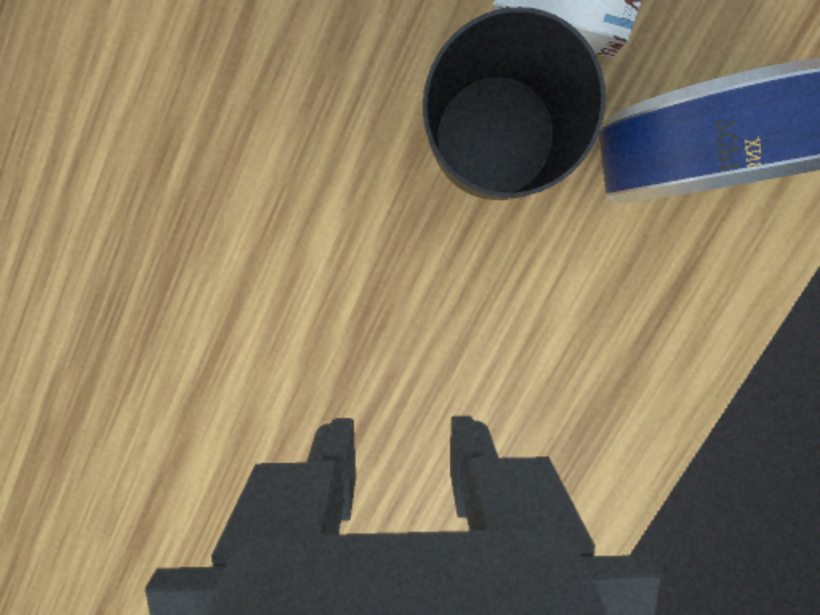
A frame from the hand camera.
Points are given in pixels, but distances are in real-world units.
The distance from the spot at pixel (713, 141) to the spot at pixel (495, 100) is 4.1 inches.
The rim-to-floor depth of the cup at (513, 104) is 2.7 inches.
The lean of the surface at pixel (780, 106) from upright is 89 degrees.
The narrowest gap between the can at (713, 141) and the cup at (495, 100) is 0.3 inches.
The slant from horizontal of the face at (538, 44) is 89 degrees.
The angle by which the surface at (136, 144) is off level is 0 degrees.
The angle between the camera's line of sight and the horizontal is 80 degrees.
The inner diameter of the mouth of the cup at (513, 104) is 2.3 inches.
